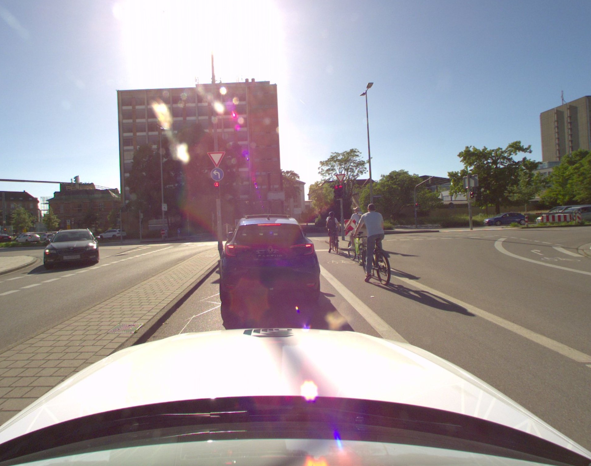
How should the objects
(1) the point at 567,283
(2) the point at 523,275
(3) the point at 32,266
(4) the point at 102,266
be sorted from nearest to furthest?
(1) the point at 567,283
(2) the point at 523,275
(4) the point at 102,266
(3) the point at 32,266

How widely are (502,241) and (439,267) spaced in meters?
8.41

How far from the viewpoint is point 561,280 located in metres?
7.39

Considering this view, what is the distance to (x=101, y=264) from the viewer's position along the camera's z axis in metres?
10.9

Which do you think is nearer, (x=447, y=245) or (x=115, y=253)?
(x=447, y=245)

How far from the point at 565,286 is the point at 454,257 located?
4036 millimetres

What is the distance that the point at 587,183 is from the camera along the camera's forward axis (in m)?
52.5

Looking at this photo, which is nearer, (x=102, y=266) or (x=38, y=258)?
(x=102, y=266)

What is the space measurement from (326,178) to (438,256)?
201 ft

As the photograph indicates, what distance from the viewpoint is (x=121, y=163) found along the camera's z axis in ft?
241

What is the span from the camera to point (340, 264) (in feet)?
31.6

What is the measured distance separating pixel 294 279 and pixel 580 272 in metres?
7.79

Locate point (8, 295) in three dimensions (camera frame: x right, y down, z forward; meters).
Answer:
(-6.67, 1.44, 6.27)

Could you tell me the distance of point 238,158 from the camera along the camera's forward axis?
178 ft

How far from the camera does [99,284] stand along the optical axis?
7.01 meters

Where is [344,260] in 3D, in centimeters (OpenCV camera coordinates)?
(160, 92, 1050)

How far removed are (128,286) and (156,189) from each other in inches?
1824

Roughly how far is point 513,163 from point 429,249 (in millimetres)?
45541

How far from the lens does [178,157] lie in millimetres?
47623

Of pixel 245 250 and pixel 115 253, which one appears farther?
pixel 115 253

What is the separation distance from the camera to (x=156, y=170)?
4734 cm

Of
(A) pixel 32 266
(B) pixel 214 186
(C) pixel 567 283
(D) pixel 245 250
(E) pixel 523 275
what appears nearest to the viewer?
(D) pixel 245 250

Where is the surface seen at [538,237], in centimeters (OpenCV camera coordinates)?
(1168, 14, 1596)
